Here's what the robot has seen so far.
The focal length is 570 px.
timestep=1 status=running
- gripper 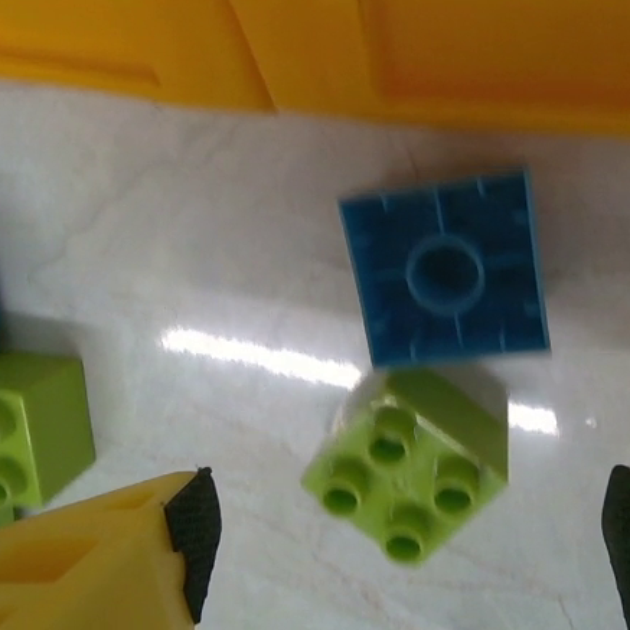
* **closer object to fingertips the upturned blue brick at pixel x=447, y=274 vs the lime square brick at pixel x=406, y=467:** The lime square brick.
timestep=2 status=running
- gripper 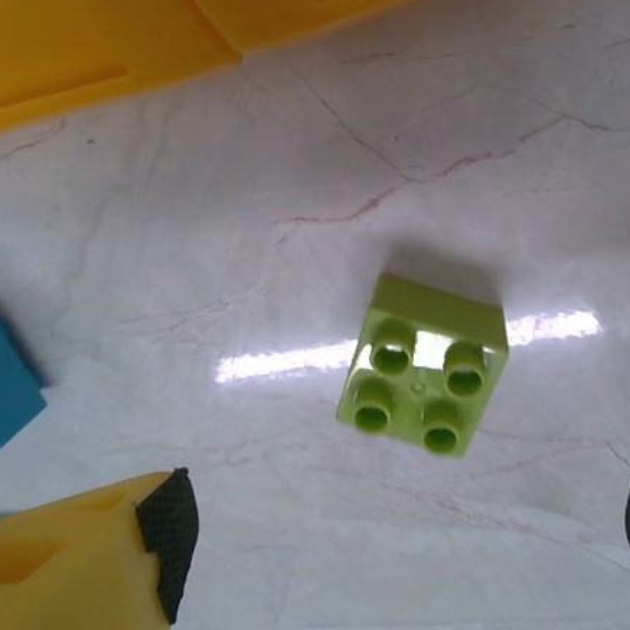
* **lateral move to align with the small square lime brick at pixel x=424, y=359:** 0.3 cm to the right.
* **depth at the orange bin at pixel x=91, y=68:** 8.4 cm.
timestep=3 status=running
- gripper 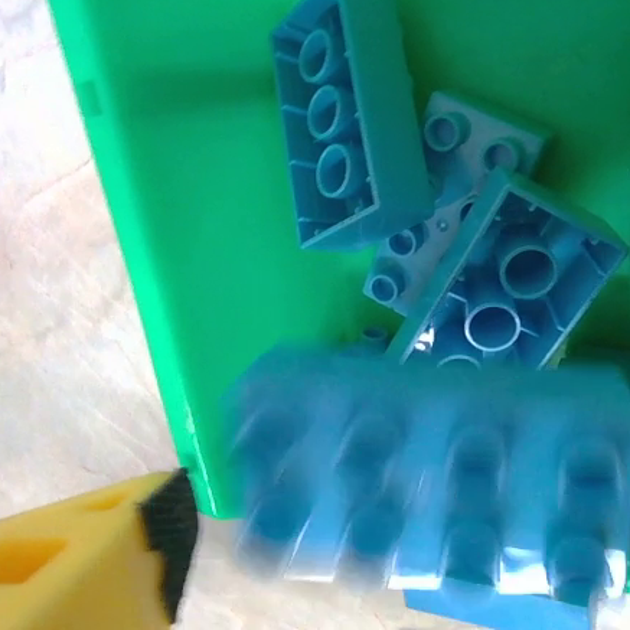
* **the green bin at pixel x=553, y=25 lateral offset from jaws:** 3.7 cm to the right.
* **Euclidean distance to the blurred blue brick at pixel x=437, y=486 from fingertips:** 0.8 cm.
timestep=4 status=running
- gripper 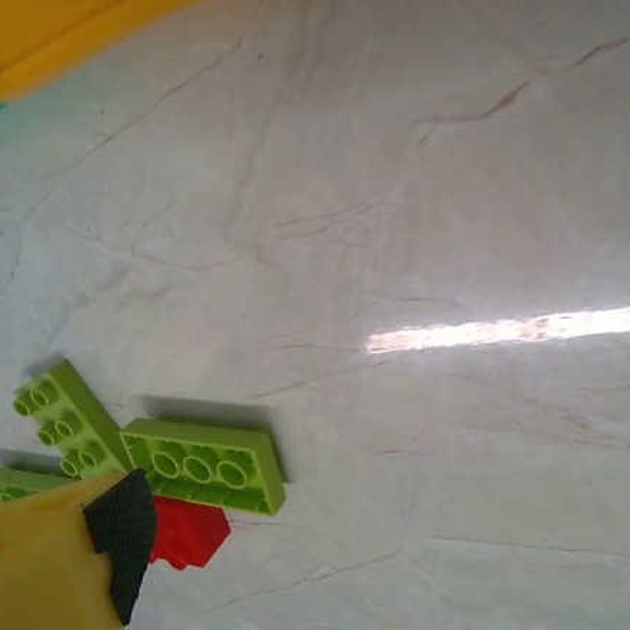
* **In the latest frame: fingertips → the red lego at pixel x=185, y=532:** 17.0 cm.
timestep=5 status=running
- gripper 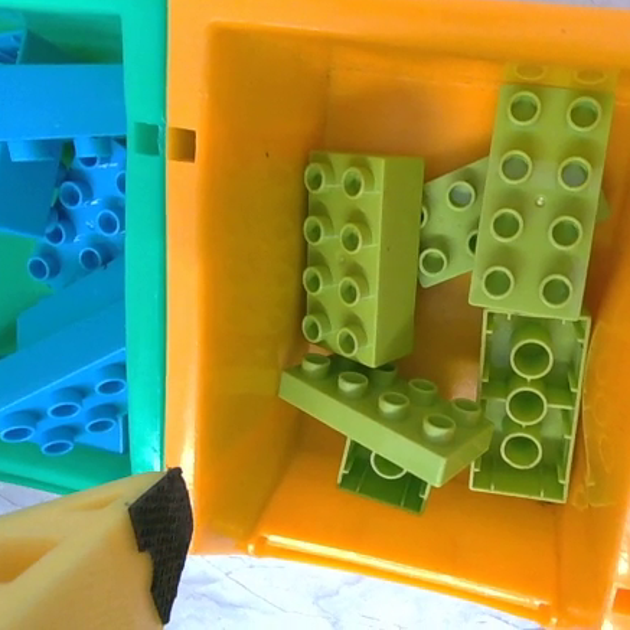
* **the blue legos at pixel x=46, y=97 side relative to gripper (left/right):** Left.
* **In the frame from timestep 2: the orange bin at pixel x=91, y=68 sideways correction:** 4.8 cm to the left.
